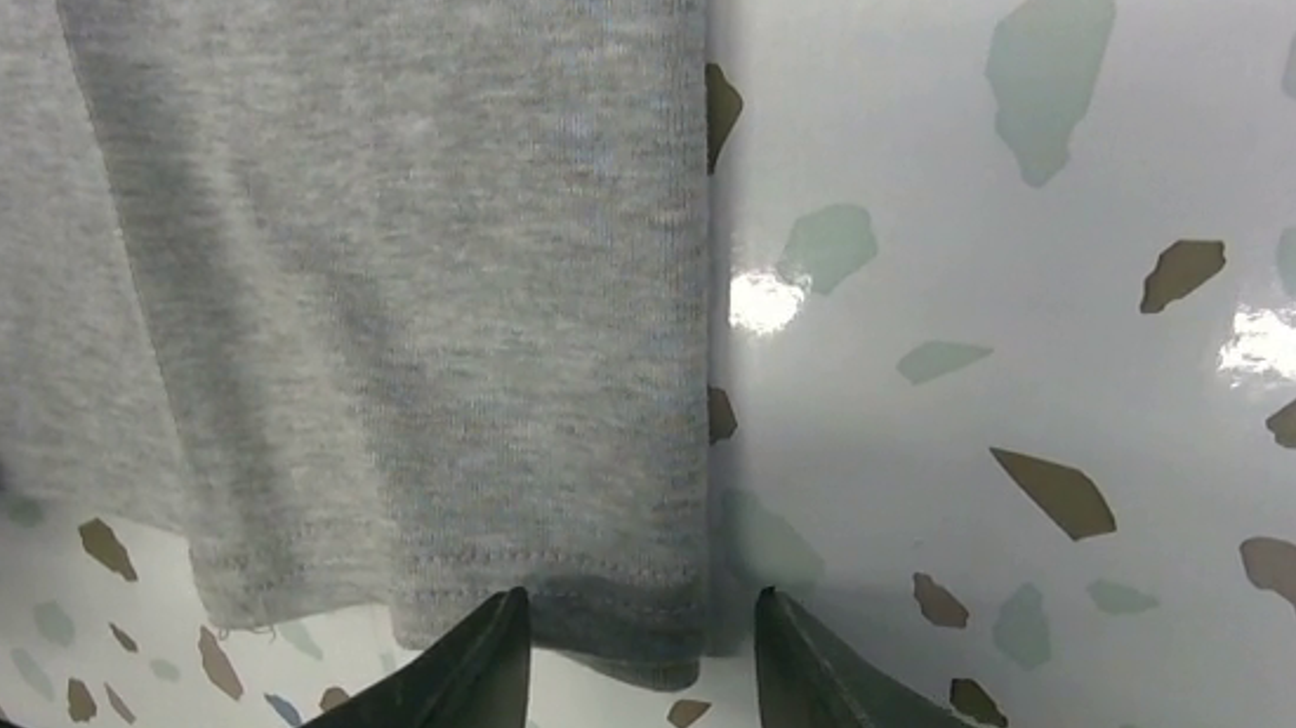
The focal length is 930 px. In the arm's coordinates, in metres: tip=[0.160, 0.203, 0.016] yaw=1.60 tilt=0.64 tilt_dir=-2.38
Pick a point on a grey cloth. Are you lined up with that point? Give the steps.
Grey cloth: at (293, 232)
Where the gripper would land if lowered straight down: (646, 611)
Offset right in the image ~ -0.065 m
Offset up in the image ~ 0.056 m
Image right, in the arm's axes = (cos(yaw), sin(yaw)) = (cos(1.60), sin(1.60)) = (-0.029, 1.000)
Image up, in the arm's axes = (-sin(yaw), cos(yaw)) = (-1.000, -0.029)
Move = offset right * image right + offset up * image up = -0.065 * (-0.029, 1.000) + 0.056 * (-1.000, -0.029) = (-0.054, -0.067) m
Target = tip + move = (0.160, 0.203) + (-0.054, -0.067) = (0.106, 0.136) m
Distance to move = sqrt((-0.054)**2 + (-0.067)**2) = 0.086 m
Lined up (within 0.02 m)? 0.086 >= 0.02, so no
